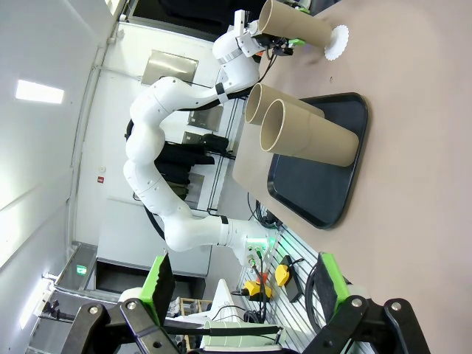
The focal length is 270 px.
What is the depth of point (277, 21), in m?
0.508
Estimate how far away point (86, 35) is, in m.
2.976
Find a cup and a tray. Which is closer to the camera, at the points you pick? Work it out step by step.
Cup: at (293, 132), depth ~ 38.2 cm
Tray: at (313, 188), depth ~ 55.1 cm
Depths: 38.2 < 55.1
Closer: cup
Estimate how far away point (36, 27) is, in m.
1.806
